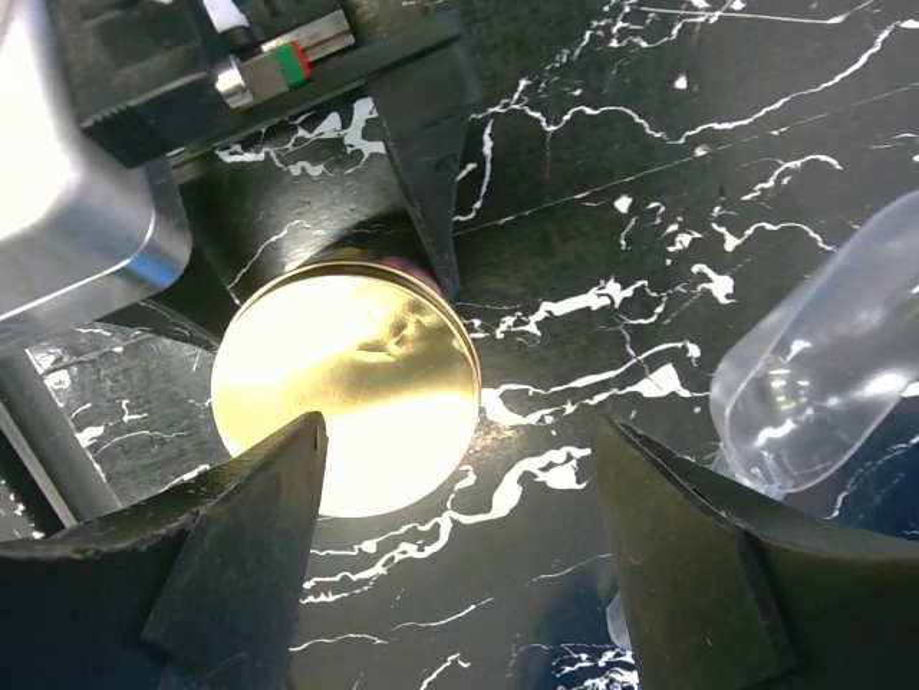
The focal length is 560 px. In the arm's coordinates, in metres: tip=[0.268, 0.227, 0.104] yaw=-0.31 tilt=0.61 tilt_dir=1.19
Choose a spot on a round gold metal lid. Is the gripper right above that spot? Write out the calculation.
Round gold metal lid: at (355, 344)
Spot straight below the gripper: (455, 394)
Error right in the image ≈ -0.030 m
Error up in the image ≈ 0.017 m
Image right, in the arm's axes = (cos(yaw), sin(yaw)) = (cos(-0.31), sin(-0.31)) = (0.952, -0.305)
Image up, in the arm's axes = (-sin(yaw), cos(yaw)) = (0.305, 0.952)
Move = error right × image right + error up × image up = -0.030 × (0.952, -0.305) + 0.017 × (0.305, 0.952) = (-0.023, 0.025) m
Target = tip + move = (0.268, 0.227) + (-0.023, 0.025) = (0.245, 0.252) m
Length of the move = √((-0.023)² + 0.025²) = 0.034 m
Lined up (within 0.02 m)? 0.034 ≥ 0.02, so no
